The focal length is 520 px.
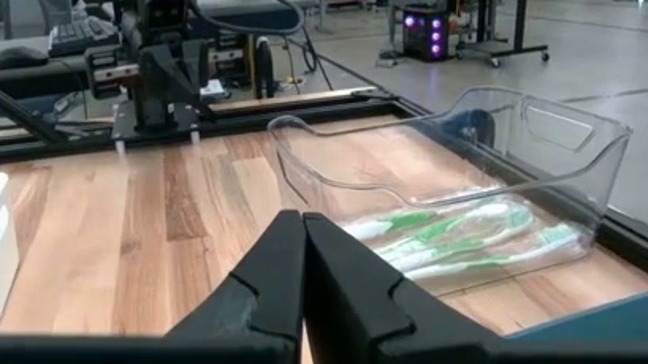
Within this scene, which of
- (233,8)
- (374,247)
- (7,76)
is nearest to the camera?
(374,247)

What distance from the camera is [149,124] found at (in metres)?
0.724

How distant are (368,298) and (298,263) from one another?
1.4cm

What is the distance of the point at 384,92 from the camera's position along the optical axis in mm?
876

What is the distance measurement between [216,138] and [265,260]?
68.5 centimetres

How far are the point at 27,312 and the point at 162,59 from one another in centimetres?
27.7

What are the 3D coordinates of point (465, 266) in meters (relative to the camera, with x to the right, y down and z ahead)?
(0.108, 0.065, 0.424)

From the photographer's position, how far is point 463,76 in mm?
4537

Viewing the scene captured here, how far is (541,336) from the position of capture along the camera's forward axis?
9.87 inches

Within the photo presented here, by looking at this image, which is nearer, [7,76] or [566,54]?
[7,76]

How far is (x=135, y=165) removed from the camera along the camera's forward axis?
2.146 feet

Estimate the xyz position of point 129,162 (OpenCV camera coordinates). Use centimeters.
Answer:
(-26.4, -2.6, 66.7)

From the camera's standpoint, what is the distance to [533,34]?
225.62 inches

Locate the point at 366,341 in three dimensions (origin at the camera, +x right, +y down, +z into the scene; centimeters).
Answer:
(0.5, 1.9, 6.5)

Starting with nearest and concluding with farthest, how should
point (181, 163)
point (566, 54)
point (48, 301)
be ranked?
point (48, 301), point (181, 163), point (566, 54)

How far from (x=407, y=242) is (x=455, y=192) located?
0.131 metres

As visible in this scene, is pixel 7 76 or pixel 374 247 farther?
pixel 7 76

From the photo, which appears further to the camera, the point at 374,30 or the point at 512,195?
the point at 374,30

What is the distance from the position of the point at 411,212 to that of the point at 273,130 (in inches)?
12.66

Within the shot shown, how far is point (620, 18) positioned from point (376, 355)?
7000mm

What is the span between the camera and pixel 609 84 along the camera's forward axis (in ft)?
13.971

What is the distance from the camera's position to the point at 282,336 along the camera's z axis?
0.058 metres

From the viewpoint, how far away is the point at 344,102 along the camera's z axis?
33.91 inches
